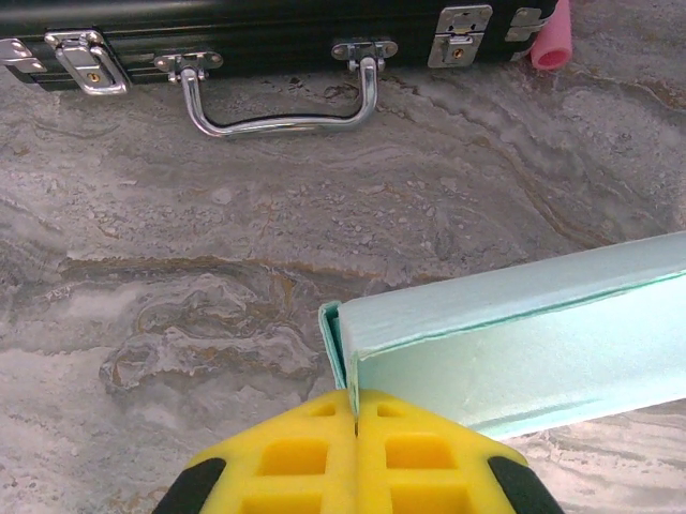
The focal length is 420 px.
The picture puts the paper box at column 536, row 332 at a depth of 103 millimeters.
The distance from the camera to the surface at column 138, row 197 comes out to 231 millimeters.
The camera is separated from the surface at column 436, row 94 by 253 millimeters.
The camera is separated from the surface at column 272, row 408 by 199 millimeters.
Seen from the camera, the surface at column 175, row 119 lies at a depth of 246 millimeters.
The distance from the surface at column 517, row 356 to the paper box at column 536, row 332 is 7 millimeters.
